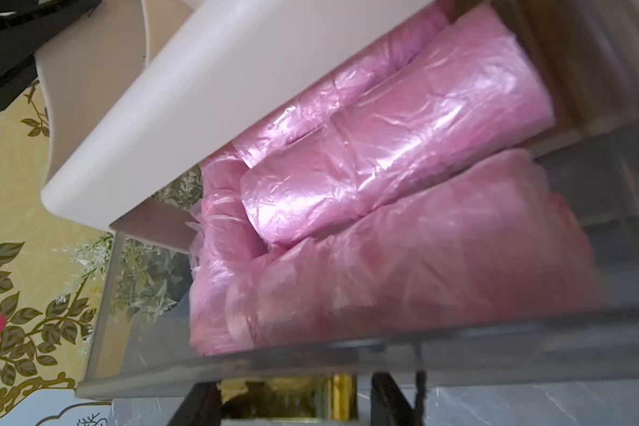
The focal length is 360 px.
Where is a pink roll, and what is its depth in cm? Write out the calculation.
Pixel: (466, 103)
Opposite edges: (249, 218), (527, 59)
Size in pixels = √((527 - 249)² + (218 - 59)²) = 320 px
True size ≈ 8.8 cm
Depth = focal length · true size / size in pixels = 360 · 8.8 / 320 = 9.9 cm
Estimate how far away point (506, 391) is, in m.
0.228
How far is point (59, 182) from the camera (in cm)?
14.2
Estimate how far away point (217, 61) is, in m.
0.094
